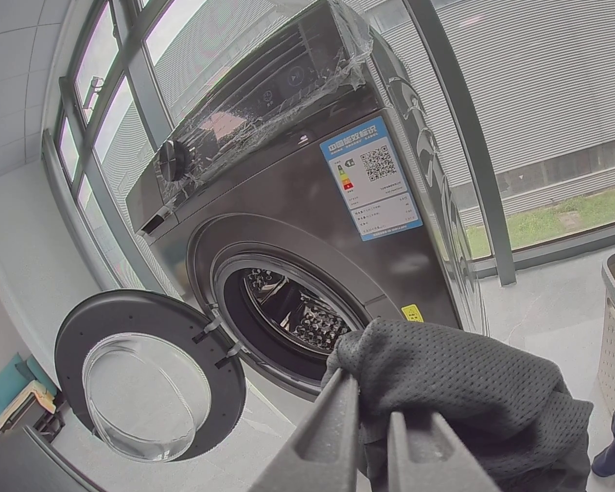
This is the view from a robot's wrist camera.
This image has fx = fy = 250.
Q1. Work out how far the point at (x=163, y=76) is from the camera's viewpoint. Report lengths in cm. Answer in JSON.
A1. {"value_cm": 128.9}

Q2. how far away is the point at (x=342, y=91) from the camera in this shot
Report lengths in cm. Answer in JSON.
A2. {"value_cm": 19.5}

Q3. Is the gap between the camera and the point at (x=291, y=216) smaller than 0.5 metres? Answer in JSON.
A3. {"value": true}

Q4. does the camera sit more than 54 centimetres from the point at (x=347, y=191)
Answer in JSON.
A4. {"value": false}

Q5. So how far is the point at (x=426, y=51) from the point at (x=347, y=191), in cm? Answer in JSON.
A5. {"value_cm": 77.9}

